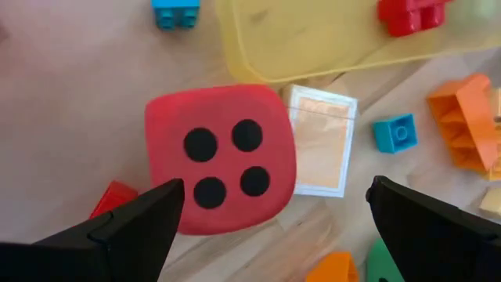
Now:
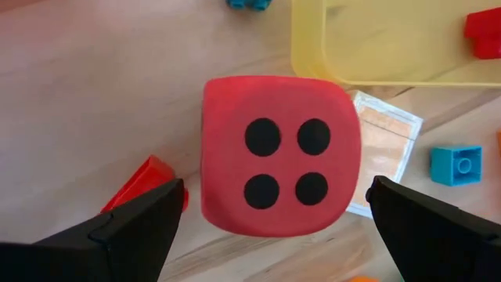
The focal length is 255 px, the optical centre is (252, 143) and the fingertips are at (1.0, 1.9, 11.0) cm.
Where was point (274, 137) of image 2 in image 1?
[211, 143]
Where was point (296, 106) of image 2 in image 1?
[226, 111]
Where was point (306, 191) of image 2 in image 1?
[251, 184]
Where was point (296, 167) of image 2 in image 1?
[236, 165]
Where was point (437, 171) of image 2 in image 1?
[381, 142]
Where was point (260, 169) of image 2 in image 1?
[204, 173]
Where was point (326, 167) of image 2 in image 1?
[264, 159]
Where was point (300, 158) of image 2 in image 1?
[239, 156]
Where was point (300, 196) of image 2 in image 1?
[246, 189]
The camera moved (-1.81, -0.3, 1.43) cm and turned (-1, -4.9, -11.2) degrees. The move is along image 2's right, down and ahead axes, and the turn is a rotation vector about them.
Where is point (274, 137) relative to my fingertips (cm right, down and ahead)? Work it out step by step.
In image 1: (211, 143)
Lens distortion: small
With the camera's turn undone = (211, 143) rotated by (1, 4.9, 11.2) degrees = (234, 133)
Parallax in x = 234 - 274 = -40 px
Pixels from centre = 234 - 252 = -18 px
Depth = (focal length * move right - pixels from centre * move ahead) / parallax = (255 * (-1.81) - (-18) * 1.43) / (-40) = (-461.55 - (-25.74)) / (-40) = -435.81 / (-40) = 10.9 cm
Right of the camera = (x - centre x) * depth / focal length = (274 - 252) * 10.9 / 255 = 0.9 cm
Down from the camera = (y - centre y) * depth / focal length = (137 - 143) * 10.9 / 255 = -0.3 cm
Offset = (right, down, depth) - fingertips = (0.9, -0.3, 10.9) - (1.0, 1.9, 11.0) = (-0.1, -2.2, -0.1) cm
Is that point where the fingertips would close? no
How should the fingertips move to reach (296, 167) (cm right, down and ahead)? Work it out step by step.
In image 1: (236, 165)
Lens distortion: small
With the camera's turn undone = (236, 165) rotated by (1, 4.9, 11.2) degrees = (254, 159)
Parallax in x = 254 - 296 = -42 px
Pixels from centre = 254 - 252 = 2 px
Depth = (focal length * move right - pixels from centre * move ahead) / parallax = (255 * (-1.81) - 2 * 1.43) / (-42) = (-461.55 - 2.86) / (-42) = -464.41 / (-42) = 11.1 cm
Right of the camera = (x - centre x) * depth / focal length = (296 - 252) * 11.1 / 255 = 1.9 cm
Down from the camera = (y - centre y) * depth / focal length = (167 - 143) * 11.1 / 255 = 1.0 cm
Offset = (right, down, depth) - fingertips = (1.9, 1.0, 11.1) - (1.0, 1.9, 11.0) = (0.9, -0.9, 0.1) cm
Is that point where the fingertips would close? yes
